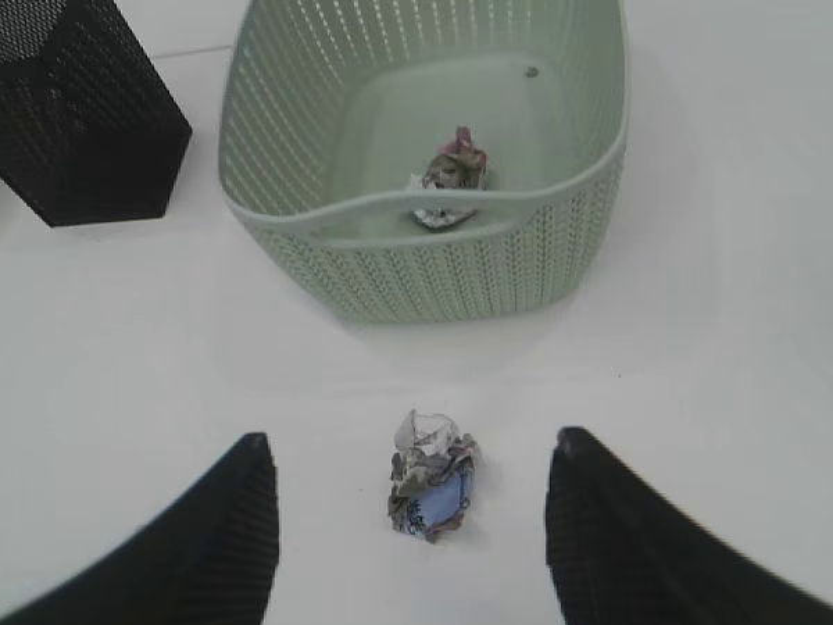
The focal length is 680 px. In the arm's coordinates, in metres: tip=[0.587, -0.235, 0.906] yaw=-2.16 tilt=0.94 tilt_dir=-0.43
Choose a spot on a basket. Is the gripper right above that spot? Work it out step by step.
Basket: pixel (347, 90)
Going straight down, the gripper lands at: (484, 560)
Gap right in the picture ≈ -0.061 m
Gap up in the picture ≈ 0.257 m
Picture right, in the arm's axes = (cos(yaw), sin(yaw)) = (cos(-2.16), sin(-2.16)) = (-0.556, -0.831)
Picture up, in the arm's axes = (-sin(yaw), cos(yaw)) = (0.831, -0.556)
Move = gap right * picture right + gap up * picture up = -0.061 * (-0.556, -0.831) + 0.257 * (0.831, -0.556) = (0.247, -0.092) m
New position = tip + move = (0.587, -0.235) + (0.247, -0.092) = (0.834, -0.327) m
Distance to move = sqrt(0.247^2 + (-0.092)^2) = 0.264 m
Lined up (within 0.02 m)? 0.264 >= 0.02, so no
